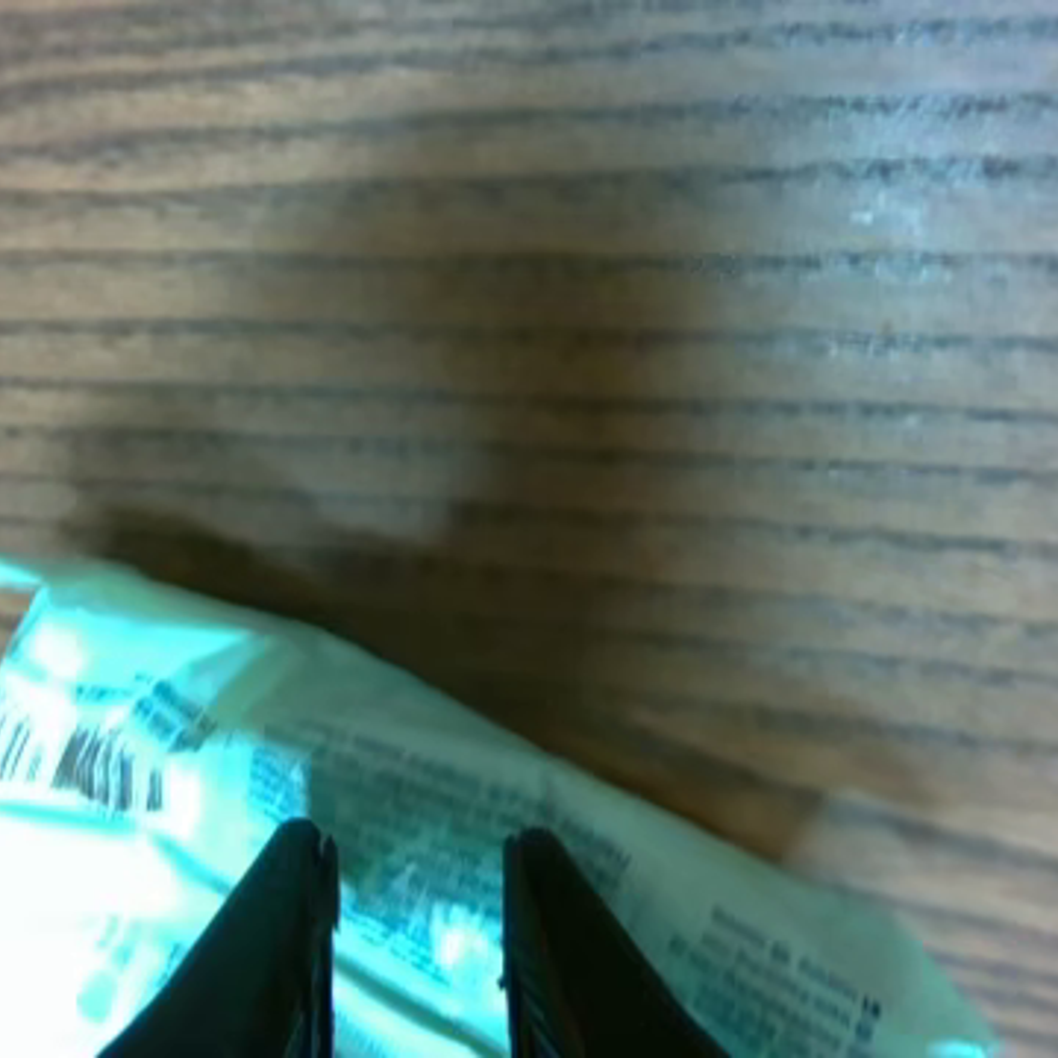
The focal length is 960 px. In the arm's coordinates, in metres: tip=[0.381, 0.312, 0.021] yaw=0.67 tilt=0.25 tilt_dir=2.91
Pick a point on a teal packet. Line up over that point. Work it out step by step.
Teal packet: pixel (189, 721)
Spot straight below the gripper: (442, 874)
Offset right in the picture ≈ -0.028 m
Offset up in the picture ≈ 0.012 m
Picture right, in the arm's axes = (cos(yaw), sin(yaw)) = (cos(0.67), sin(0.67)) = (0.784, 0.621)
Picture up, in the arm's axes = (-sin(yaw), cos(yaw)) = (-0.621, 0.784)
Move = offset right × picture right + offset up × picture up = -0.028 × (0.784, 0.621) + 0.012 × (-0.621, 0.784) = (-0.029, -0.008) m
Target = tip + move = (0.381, 0.312) + (-0.029, -0.008) = (0.352, 0.304) m
Length of the move = √((-0.029)² + (-0.008)²) = 0.030 m
Lined up before the move (within 0.02 m)? 0.030 ≥ 0.02, so no
